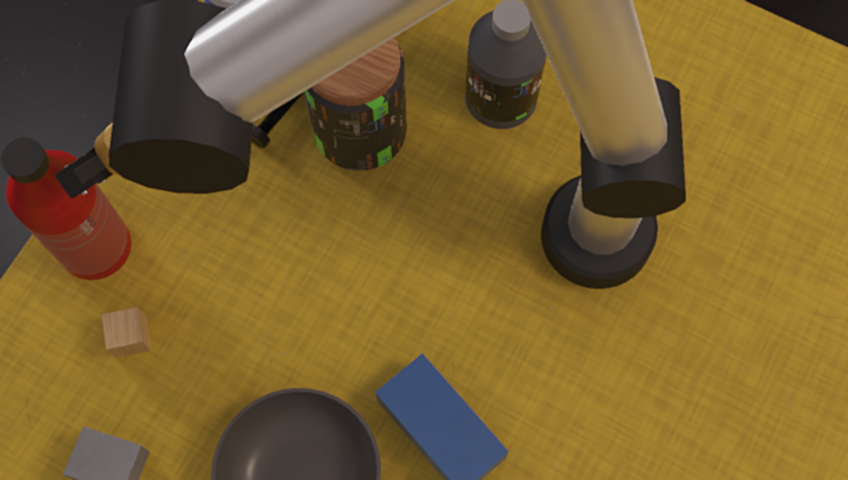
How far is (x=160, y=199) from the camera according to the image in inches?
39.32

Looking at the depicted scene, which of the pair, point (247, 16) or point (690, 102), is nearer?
point (247, 16)

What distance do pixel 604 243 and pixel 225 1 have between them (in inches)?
14.23

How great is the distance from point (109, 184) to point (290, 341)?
217 millimetres

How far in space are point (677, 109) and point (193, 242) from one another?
0.428 meters

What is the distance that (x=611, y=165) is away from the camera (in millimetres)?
775

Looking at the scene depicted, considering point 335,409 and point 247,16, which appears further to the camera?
point 335,409

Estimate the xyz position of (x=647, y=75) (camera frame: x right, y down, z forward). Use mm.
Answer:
(135, -99, 692)

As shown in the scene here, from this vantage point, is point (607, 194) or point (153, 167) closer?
point (153, 167)

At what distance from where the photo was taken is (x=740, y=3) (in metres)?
1.063

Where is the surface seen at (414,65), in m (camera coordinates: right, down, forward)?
(-0.009, -0.158, 1.042)

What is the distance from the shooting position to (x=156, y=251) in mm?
983

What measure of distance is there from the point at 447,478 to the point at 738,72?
17.88 inches

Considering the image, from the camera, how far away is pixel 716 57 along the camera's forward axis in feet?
3.425

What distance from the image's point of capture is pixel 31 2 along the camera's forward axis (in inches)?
77.39

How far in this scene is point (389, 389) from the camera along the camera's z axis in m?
0.906

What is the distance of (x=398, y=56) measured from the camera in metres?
0.889
